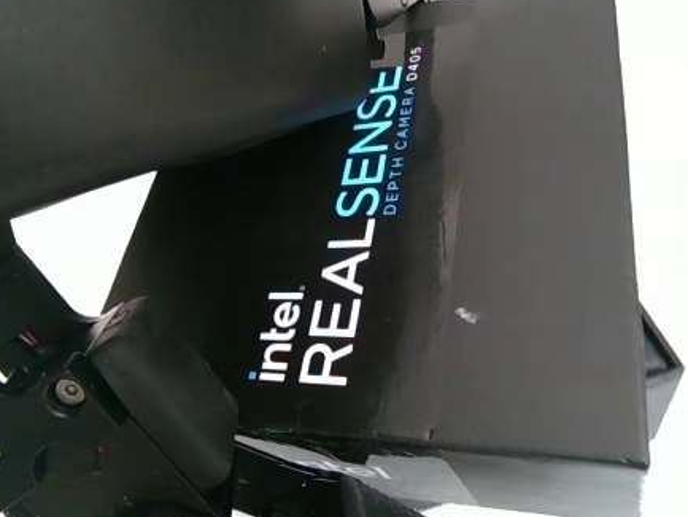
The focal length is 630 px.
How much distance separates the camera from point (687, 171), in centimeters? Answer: around 19.2 centimeters
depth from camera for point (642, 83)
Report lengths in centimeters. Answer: around 21.0 centimeters
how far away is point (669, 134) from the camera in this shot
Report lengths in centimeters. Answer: around 19.9 centimeters
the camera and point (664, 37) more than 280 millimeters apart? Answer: no
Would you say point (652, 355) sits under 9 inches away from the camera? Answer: yes
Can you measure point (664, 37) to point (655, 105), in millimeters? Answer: around 32 millimeters
